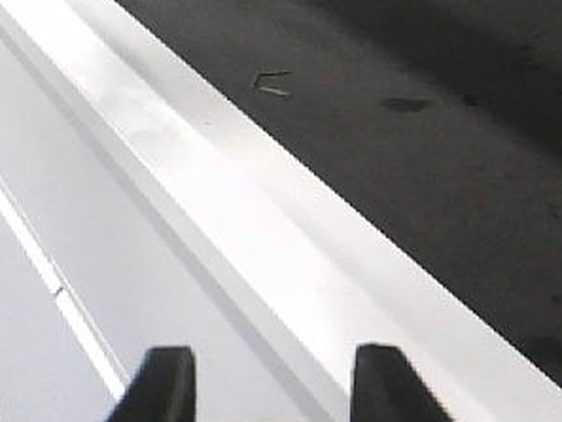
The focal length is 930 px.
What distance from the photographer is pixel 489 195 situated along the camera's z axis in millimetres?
434

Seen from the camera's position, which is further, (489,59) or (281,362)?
(489,59)

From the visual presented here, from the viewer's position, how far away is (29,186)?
2.222 ft

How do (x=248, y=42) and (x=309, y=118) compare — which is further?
(x=248, y=42)

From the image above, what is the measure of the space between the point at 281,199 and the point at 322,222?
2.4 centimetres

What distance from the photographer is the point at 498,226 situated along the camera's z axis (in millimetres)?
413

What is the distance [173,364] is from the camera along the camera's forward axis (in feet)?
0.346

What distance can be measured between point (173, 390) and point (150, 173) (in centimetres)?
35.1

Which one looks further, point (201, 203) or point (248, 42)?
point (248, 42)

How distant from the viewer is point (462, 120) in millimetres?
496

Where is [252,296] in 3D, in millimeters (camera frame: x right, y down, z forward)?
(-11, 34, 377)

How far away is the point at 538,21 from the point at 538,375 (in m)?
0.352

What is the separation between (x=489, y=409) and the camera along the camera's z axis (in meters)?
0.314

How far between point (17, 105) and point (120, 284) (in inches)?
6.82

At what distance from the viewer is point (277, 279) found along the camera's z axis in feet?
1.229

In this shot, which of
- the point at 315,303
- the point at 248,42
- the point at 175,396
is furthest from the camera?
the point at 248,42

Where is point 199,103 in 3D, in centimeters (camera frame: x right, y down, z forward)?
(-4.2, -5.6, 48.8)

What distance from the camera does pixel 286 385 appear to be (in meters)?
0.368

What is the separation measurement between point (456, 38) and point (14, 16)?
277mm

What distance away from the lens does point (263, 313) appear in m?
0.369

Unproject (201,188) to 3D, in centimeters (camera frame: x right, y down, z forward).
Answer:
(-3.6, -1.0, 42.9)

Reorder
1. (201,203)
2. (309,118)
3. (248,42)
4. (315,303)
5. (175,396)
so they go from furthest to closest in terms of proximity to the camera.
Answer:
(248,42)
(309,118)
(201,203)
(315,303)
(175,396)

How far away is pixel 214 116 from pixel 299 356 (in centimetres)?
16.9
